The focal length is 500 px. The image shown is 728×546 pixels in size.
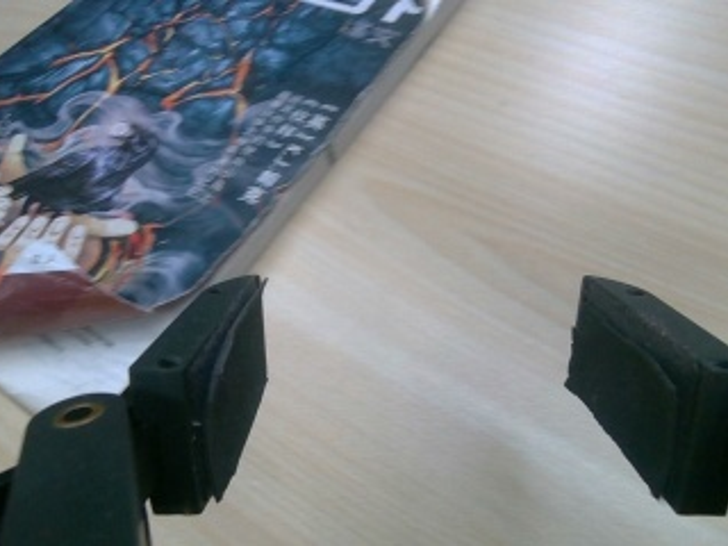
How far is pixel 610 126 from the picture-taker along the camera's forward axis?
20.0 cm

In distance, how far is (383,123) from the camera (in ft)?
0.692

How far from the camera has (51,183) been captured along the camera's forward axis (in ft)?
0.663

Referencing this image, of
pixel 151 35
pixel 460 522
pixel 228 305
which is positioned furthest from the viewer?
pixel 151 35

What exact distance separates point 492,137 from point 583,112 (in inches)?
1.60

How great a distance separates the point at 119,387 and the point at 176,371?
0.104m

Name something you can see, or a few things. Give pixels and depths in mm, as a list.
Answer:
- magazine (121, 146): 208 mm

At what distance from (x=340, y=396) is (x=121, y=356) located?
0.072 m

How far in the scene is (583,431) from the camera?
0.145 meters

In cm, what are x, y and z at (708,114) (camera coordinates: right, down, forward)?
(14.1, -6.5, 19.8)

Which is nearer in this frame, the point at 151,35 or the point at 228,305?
the point at 228,305

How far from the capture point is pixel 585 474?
14.0 centimetres

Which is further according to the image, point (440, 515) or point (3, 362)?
point (3, 362)

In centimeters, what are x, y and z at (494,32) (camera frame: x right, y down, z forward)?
(6.3, -11.5, 23.4)

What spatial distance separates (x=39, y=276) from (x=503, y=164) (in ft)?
0.536

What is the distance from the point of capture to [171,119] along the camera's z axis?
8.38 inches

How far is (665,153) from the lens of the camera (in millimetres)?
191

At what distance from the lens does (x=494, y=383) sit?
0.154m
